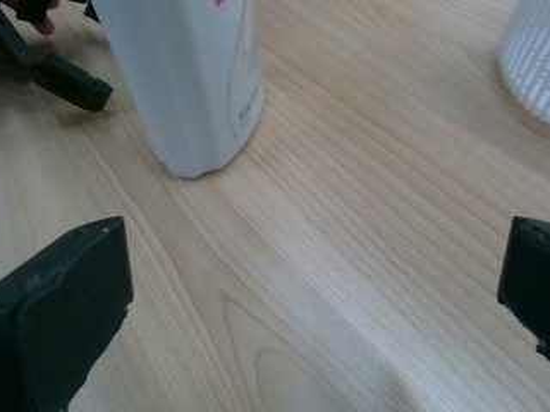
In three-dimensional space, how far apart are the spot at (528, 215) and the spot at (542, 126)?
7.0 cm
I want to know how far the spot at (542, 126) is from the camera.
21.6 cm
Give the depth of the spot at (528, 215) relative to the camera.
18.2 cm
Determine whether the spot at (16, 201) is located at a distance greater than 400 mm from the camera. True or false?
False
